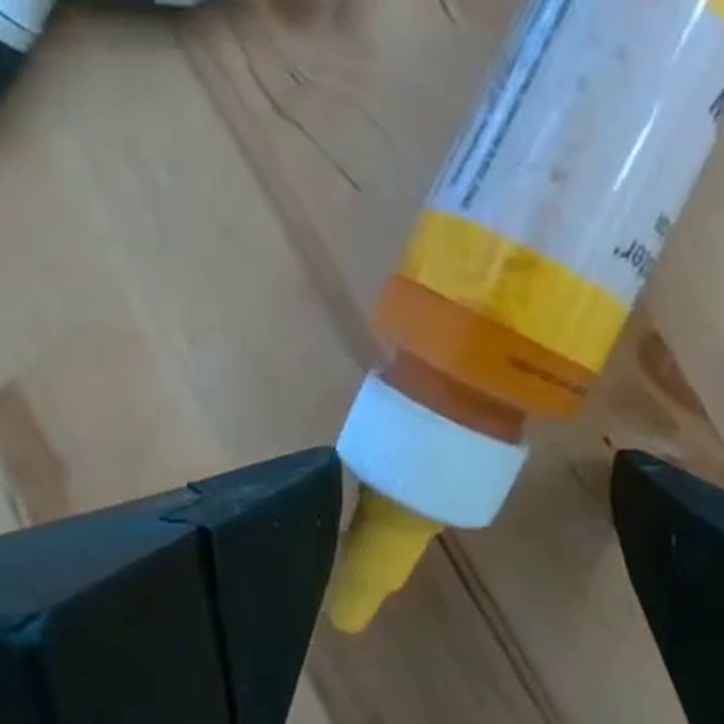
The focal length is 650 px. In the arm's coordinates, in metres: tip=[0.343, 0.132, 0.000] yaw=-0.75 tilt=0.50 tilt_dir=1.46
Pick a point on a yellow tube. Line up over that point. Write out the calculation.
Yellow tube: pixel (574, 184)
Where the gripper would land: (487, 473)
Error right in the image ≈ 0.016 m
Error up in the image ≈ 0.041 m
Image right, in the arm's axes = (cos(yaw), sin(yaw)) = (cos(-0.75), sin(-0.75)) = (0.732, -0.682)
Image up, in the arm's axes = (-sin(yaw), cos(yaw)) = (0.682, 0.732)
Move = error right * image right + error up * image up = 0.016 * (0.732, -0.682) + 0.041 * (0.682, 0.732) = (0.040, 0.019) m
New position = tip + move = (0.343, 0.132) + (0.040, 0.019) = (0.383, 0.151) m
Length of the move = sqrt(0.040^2 + 0.019^2) = 0.044 m
Already lined up (within 0.02 m)? 0.044 >= 0.02, so no
